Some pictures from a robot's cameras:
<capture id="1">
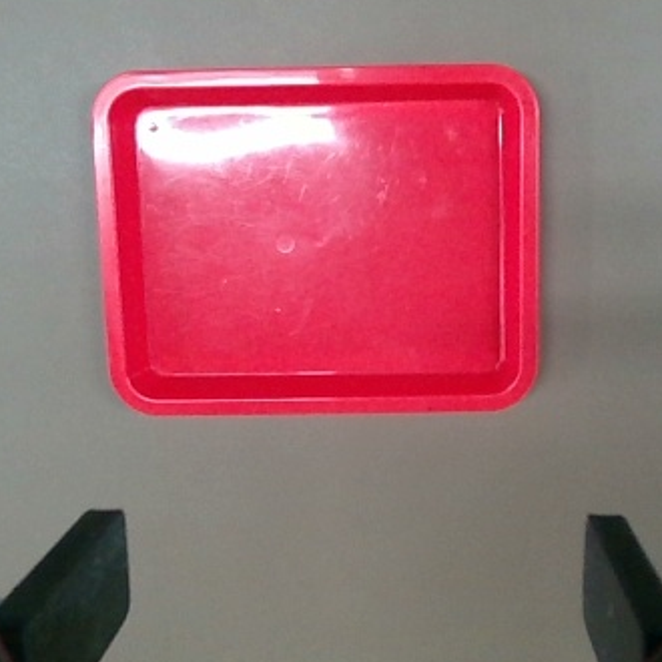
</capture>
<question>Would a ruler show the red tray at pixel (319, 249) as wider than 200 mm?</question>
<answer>yes</answer>
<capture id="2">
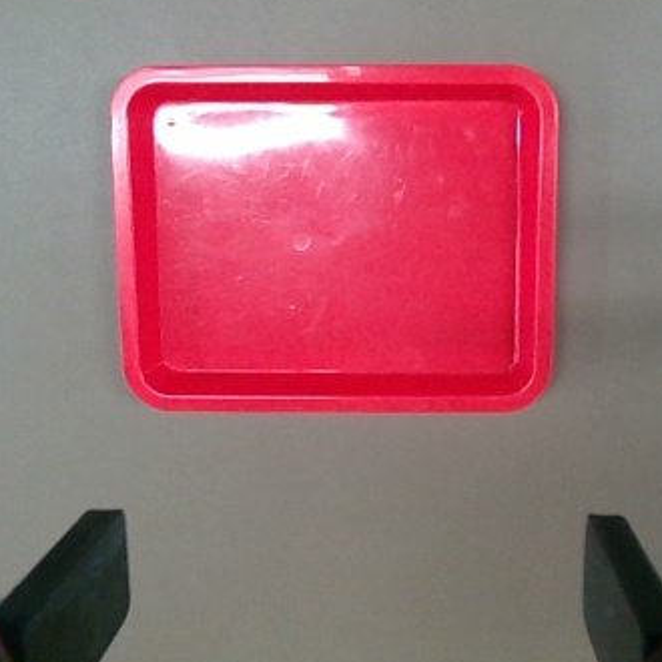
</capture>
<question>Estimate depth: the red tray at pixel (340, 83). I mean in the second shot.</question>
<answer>579 mm, roughly.</answer>
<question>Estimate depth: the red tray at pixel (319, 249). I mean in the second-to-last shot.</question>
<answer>Around 620 mm.</answer>
